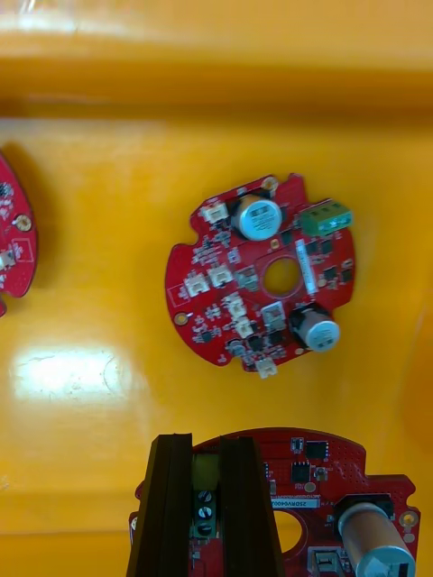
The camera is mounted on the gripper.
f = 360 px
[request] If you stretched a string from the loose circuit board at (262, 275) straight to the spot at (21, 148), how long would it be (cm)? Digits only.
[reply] 11.3
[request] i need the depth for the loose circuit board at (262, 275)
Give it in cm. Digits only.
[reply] 16.0
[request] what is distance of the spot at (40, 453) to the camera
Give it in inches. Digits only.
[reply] 8.3
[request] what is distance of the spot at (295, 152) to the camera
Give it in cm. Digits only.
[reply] 14.7
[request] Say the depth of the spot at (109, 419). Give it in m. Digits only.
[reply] 0.201
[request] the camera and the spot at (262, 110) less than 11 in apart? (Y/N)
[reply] Y
